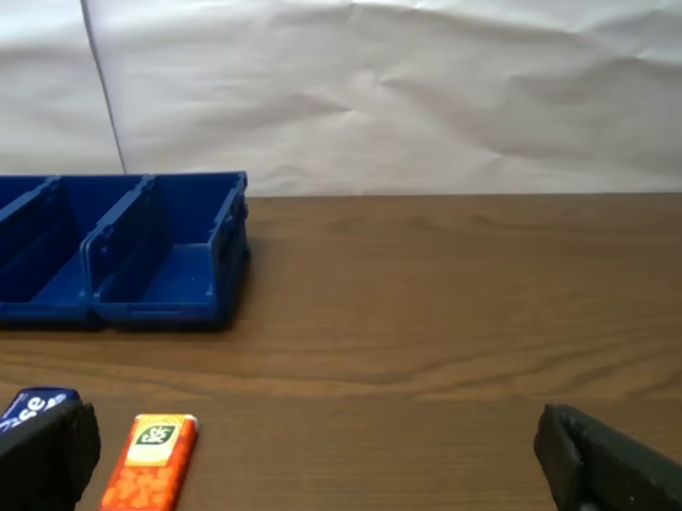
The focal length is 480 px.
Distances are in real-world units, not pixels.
distance from the spot at (77,104) to the spot at (135,317) is roughly 0.329 meters
distance from the spot at (146,364) to the spot at (271,403) is roughly 0.107 meters
distance from the spot at (239,252) to the spot at (322,365) is roughly 0.139 meters
The range from the camera to the spot at (77,104) is 0.545 meters.
The spot at (135,317) lies at roughly 0.359 meters from the camera.
The camera sees the spot at (271,403) at a depth of 0.319 meters.
